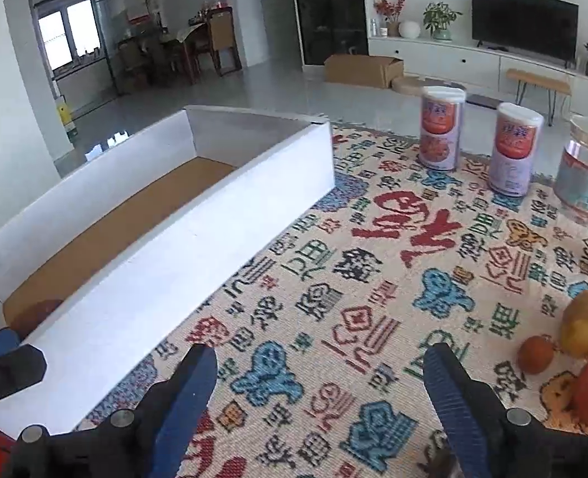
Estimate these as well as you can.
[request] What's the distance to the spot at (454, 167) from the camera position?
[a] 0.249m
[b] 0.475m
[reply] [b] 0.475m
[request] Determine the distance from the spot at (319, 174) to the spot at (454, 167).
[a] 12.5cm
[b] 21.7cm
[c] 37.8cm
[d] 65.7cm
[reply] [b] 21.7cm
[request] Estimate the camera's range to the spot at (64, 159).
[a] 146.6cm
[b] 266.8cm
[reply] [b] 266.8cm
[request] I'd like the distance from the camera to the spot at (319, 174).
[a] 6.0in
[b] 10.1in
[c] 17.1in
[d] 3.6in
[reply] [c] 17.1in
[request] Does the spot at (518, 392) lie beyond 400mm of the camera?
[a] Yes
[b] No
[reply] [b] No
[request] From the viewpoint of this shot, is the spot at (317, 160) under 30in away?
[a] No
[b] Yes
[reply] [b] Yes
